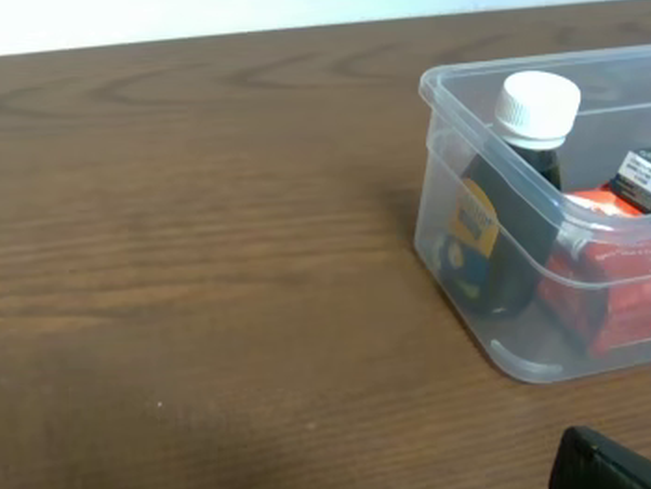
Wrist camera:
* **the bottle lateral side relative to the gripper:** right
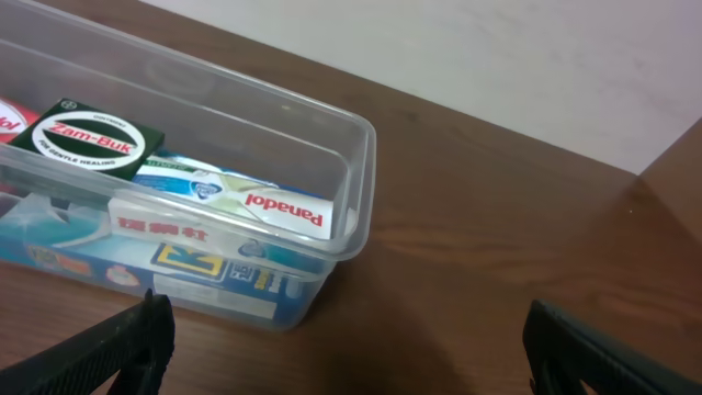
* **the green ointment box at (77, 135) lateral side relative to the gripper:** left
